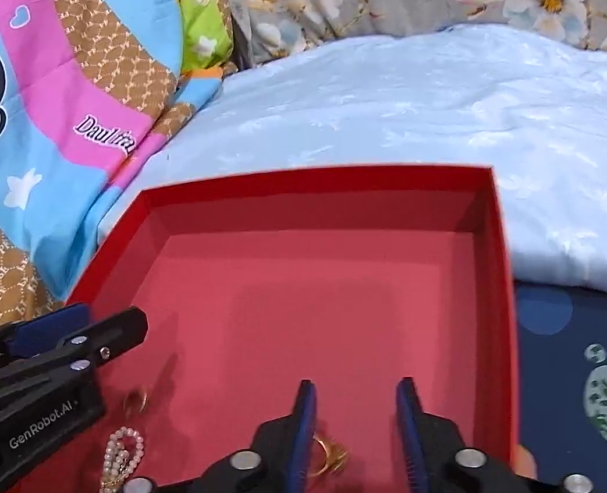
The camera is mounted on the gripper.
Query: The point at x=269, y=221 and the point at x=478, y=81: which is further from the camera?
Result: the point at x=478, y=81
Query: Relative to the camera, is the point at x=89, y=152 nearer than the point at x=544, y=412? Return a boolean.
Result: false
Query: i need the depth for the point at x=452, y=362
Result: 15.0 cm
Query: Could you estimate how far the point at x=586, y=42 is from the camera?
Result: 59.3 cm
